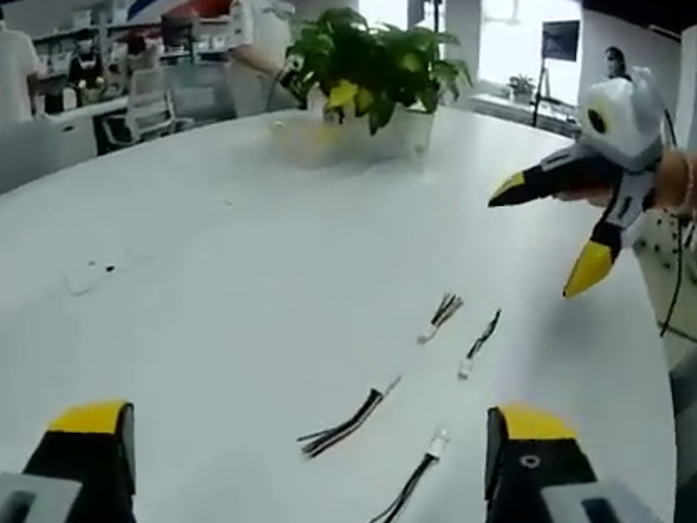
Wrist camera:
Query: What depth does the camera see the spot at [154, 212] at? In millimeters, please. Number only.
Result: 470
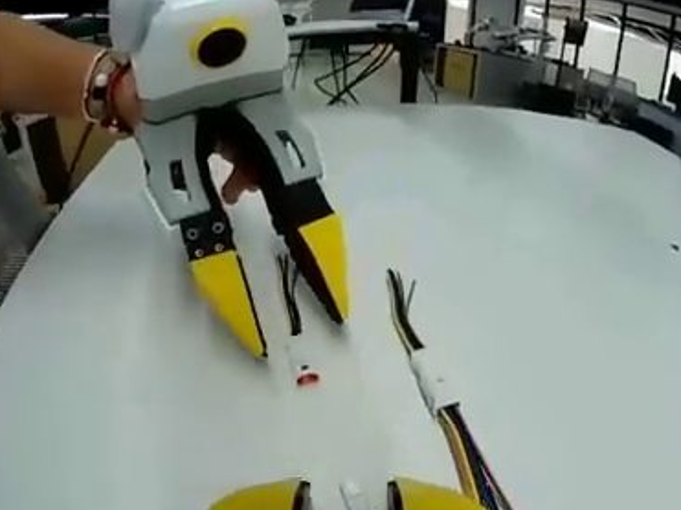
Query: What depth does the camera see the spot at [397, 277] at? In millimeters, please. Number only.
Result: 227
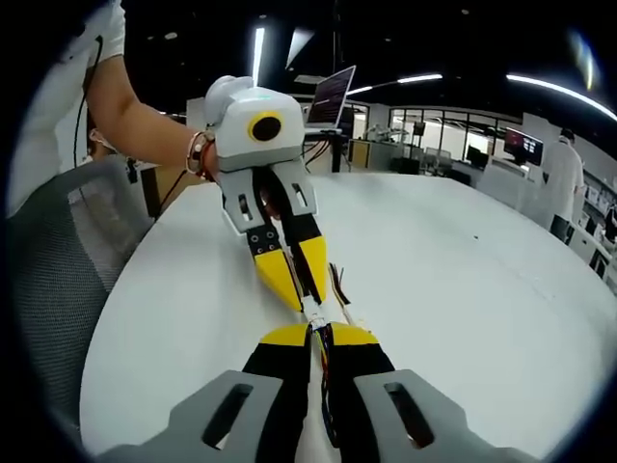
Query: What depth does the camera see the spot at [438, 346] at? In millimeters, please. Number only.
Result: 131
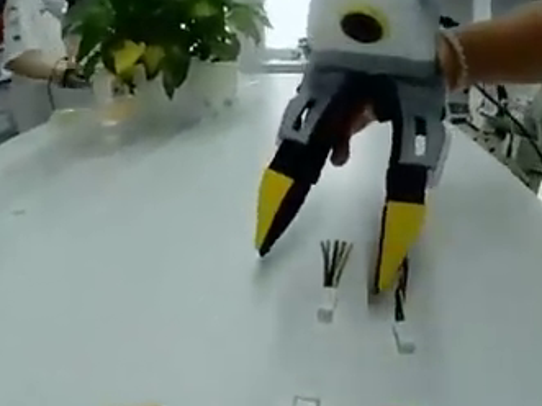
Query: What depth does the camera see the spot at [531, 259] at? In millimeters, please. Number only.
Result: 222
